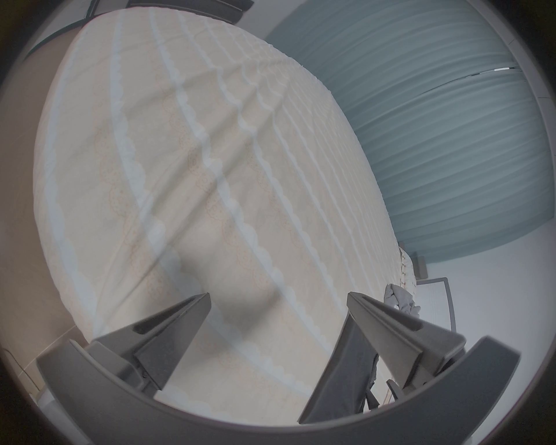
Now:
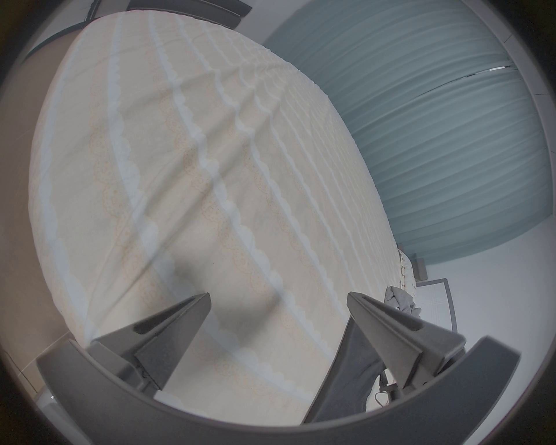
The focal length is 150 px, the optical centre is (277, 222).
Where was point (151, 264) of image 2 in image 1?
[158, 262]
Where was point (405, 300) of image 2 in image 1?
[405, 298]
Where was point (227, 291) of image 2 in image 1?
[231, 287]
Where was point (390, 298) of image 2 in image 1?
[389, 295]
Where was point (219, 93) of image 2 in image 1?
[221, 91]
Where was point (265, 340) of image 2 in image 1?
[266, 334]
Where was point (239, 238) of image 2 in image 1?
[243, 236]
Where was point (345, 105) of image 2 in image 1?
[348, 101]
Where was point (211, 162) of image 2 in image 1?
[215, 162]
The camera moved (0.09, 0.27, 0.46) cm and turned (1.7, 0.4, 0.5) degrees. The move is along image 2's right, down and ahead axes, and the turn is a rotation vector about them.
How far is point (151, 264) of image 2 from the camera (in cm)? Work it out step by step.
In image 1: (158, 262)
Lens distortion: too large to triangulate
Estimated depth ≈ 8.4 cm
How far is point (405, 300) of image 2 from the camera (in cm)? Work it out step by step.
In image 1: (405, 298)
Lens distortion: too large to triangulate
Estimated depth ≈ 44.7 cm
